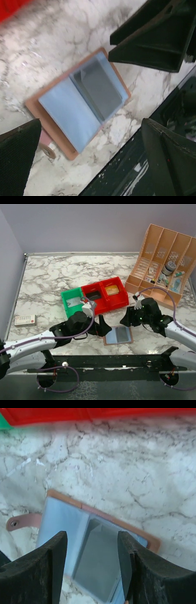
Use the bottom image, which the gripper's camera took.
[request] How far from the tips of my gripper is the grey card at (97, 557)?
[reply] I estimate 7.3 centimetres.
